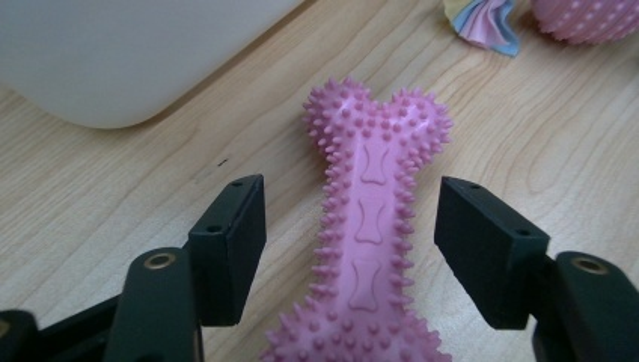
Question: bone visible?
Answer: Yes

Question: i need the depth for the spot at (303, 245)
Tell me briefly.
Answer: 0.133 meters from the camera.

